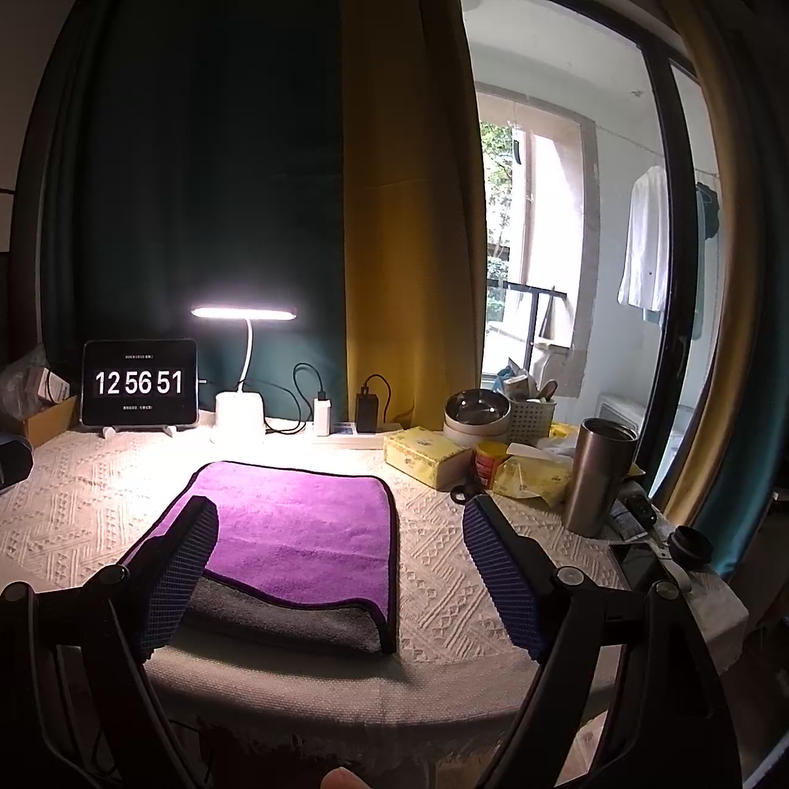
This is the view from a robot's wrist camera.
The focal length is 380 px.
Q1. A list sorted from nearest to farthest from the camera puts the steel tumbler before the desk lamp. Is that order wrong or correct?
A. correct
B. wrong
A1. A. correct

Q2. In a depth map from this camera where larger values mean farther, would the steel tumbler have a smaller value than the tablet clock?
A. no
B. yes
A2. B. yes

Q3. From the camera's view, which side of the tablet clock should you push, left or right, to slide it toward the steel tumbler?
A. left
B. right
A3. A. left

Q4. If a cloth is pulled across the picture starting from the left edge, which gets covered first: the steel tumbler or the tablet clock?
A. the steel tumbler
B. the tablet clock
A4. B. the tablet clock

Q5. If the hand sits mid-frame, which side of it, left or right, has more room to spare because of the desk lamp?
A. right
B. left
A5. A. right

